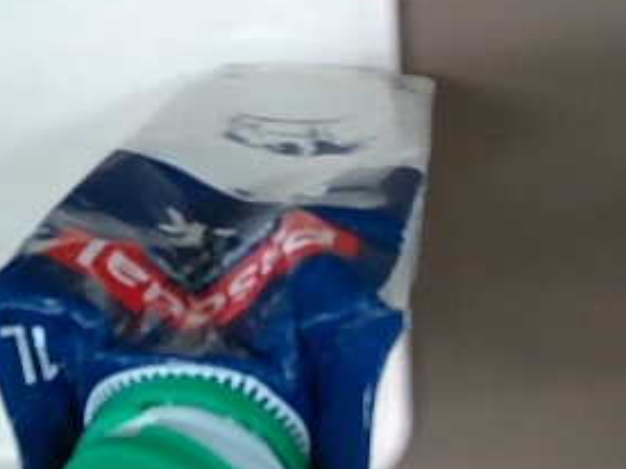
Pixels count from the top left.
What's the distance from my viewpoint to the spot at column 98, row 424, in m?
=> 0.109 meters
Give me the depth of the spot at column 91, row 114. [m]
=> 0.310 meters
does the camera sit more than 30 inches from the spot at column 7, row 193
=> No
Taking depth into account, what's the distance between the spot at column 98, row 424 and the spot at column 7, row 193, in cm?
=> 23.7 centimeters
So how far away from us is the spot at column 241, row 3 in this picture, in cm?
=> 28.9 centimeters
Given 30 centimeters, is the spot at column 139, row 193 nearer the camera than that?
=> Yes
